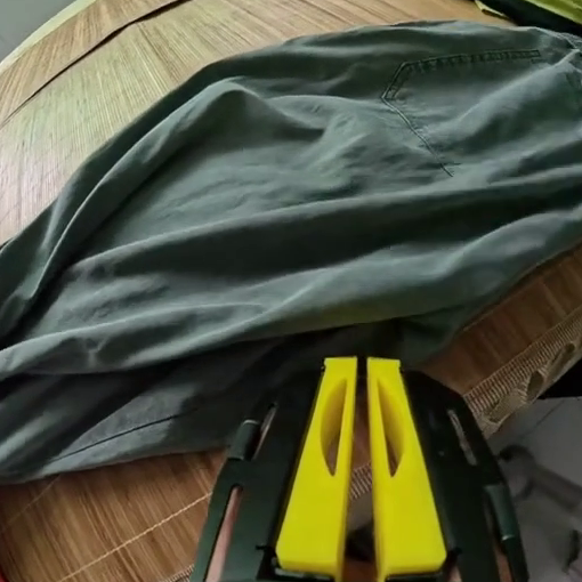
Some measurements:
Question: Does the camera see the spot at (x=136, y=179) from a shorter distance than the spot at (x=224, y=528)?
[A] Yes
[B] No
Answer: [B]

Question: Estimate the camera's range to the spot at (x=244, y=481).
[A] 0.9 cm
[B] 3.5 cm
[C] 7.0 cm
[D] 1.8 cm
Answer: [C]

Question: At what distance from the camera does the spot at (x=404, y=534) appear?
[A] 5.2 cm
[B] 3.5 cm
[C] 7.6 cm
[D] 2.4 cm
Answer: [A]

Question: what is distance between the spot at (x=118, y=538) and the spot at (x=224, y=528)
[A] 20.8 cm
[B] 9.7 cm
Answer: [A]

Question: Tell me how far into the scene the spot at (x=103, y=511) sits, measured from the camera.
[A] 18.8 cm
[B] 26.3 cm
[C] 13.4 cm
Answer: [A]

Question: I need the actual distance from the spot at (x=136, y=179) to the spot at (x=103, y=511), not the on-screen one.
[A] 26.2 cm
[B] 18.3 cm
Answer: [A]

